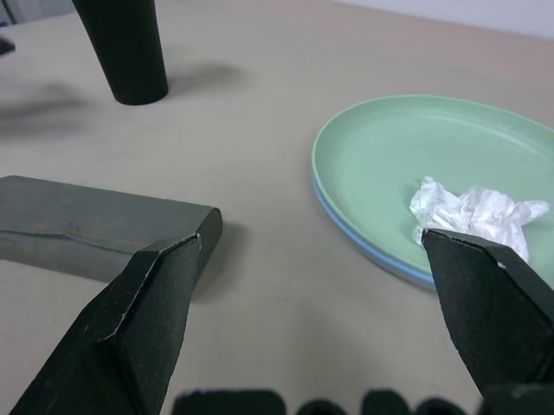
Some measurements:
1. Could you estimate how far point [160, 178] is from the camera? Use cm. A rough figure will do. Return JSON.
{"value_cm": 26}
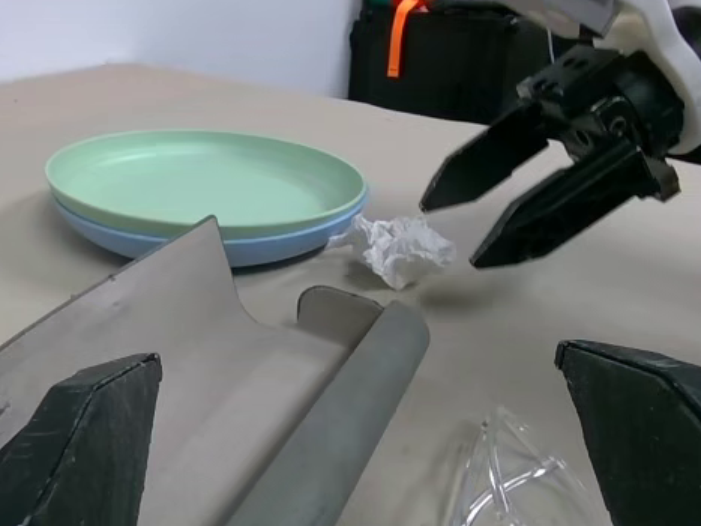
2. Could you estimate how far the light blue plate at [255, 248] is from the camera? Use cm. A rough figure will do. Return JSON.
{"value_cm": 28}
